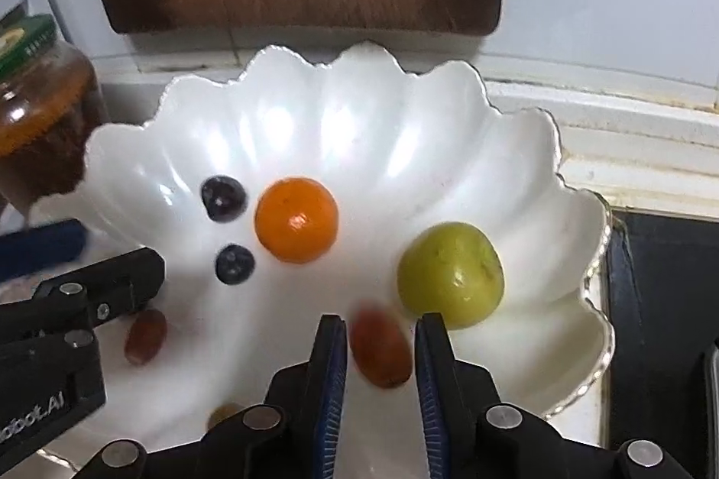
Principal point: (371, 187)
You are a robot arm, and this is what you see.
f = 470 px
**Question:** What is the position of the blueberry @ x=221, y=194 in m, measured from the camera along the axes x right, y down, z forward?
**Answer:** (-0.091, -0.004, 0.263)

